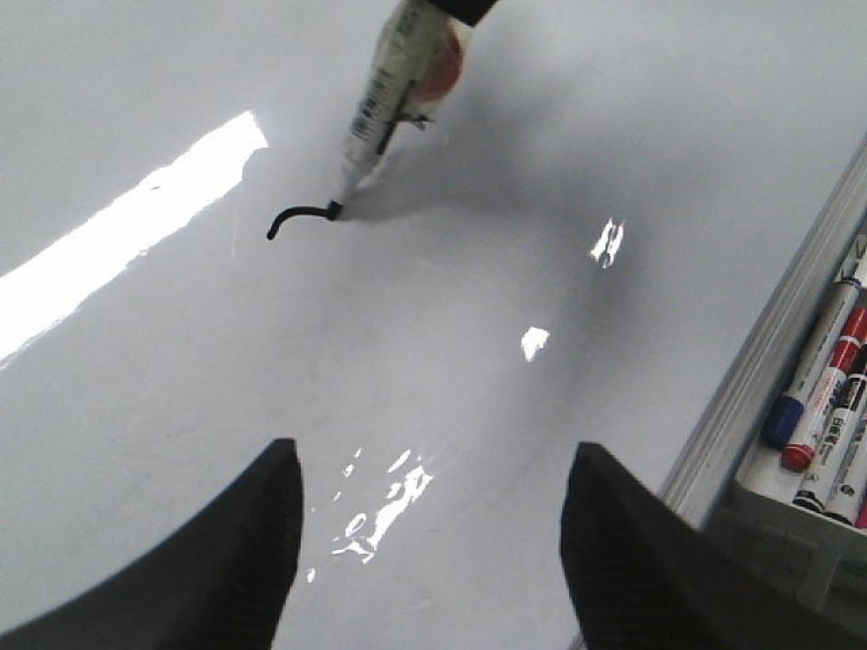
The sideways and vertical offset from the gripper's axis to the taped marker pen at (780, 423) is 222 mm right and 150 mm down.
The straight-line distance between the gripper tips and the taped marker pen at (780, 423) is 379 mm.
